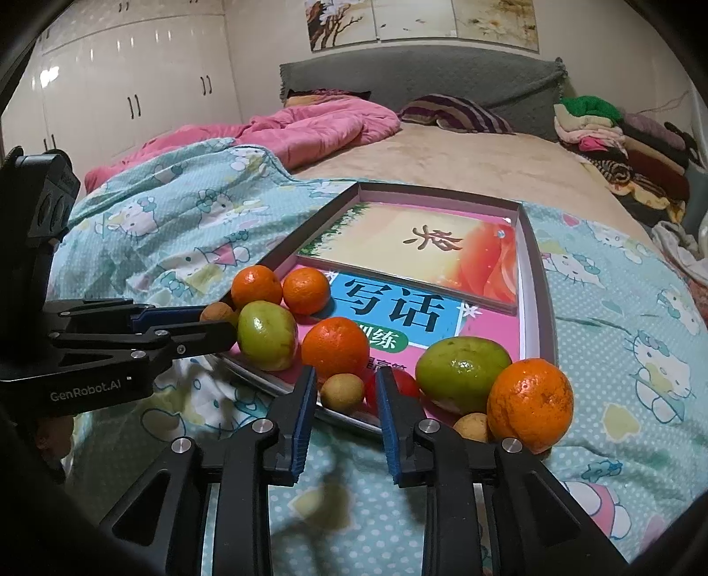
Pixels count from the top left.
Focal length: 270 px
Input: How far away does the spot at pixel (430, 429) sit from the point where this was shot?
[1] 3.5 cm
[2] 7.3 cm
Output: [2]
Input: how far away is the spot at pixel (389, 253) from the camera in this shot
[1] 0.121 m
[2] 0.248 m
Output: [2]
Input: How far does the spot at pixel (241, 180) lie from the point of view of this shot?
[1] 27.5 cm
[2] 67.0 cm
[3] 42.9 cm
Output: [3]
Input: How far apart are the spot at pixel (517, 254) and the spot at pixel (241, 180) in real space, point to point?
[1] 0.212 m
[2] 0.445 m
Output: [2]
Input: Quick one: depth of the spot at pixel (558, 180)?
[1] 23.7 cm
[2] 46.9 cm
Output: [2]
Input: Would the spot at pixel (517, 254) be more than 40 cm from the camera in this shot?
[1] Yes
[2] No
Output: [2]
